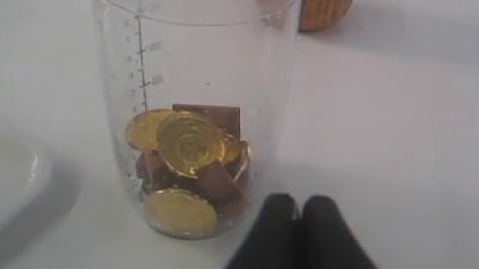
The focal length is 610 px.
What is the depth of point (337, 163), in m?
0.37
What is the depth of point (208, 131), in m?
0.26
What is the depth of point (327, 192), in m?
0.35
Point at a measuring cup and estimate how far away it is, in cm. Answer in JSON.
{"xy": [233, 14], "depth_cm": 22.7}
